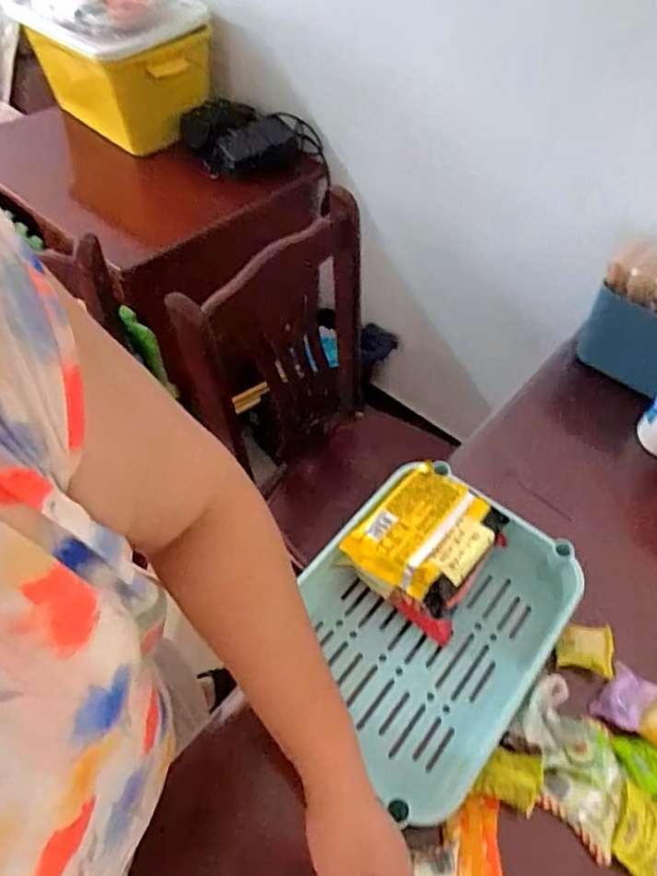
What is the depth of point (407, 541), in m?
0.694
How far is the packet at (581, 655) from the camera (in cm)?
69.3
